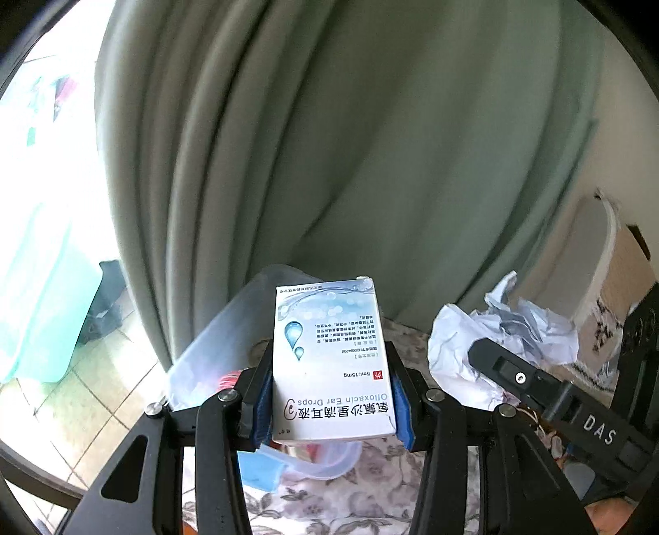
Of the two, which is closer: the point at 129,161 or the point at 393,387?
the point at 393,387

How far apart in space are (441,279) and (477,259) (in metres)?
0.09

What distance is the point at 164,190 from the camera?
0.716 ft

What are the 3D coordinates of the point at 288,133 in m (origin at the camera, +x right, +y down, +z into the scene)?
(-0.068, -0.259, 0.381)

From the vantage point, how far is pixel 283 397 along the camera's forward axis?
3.47 inches

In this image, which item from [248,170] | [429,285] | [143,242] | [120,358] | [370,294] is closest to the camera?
[370,294]

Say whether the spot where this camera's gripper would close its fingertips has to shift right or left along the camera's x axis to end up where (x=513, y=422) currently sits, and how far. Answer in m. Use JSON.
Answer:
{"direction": "right", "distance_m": 0.060}

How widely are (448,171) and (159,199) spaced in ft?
1.47

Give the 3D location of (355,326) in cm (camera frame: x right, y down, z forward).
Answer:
(1.1, 1.8, 10.3)

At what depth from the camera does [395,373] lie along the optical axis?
3.51 inches

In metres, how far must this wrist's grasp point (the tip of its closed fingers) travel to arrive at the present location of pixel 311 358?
0.04

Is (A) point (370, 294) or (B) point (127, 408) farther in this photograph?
(B) point (127, 408)

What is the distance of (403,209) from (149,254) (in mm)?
426

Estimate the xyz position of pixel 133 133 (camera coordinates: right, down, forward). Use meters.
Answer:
(-0.201, -0.155, 0.169)

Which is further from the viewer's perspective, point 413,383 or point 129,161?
point 129,161

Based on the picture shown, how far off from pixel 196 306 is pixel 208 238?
10.0 cm

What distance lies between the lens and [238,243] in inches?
16.05

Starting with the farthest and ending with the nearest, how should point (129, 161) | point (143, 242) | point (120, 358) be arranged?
point (120, 358), point (143, 242), point (129, 161)

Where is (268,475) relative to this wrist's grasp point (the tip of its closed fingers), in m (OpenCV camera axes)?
(-0.057, 0.151, 0.058)

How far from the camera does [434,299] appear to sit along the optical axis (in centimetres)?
54.1

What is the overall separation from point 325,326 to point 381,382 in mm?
32

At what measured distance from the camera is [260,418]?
2.86 inches

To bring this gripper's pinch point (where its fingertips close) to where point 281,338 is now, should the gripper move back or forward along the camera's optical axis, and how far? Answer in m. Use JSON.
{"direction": "back", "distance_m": 0.029}

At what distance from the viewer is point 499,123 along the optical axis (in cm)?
31.3

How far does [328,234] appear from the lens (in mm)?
527

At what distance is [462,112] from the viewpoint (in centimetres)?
32.3

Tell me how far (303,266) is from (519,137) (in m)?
0.55
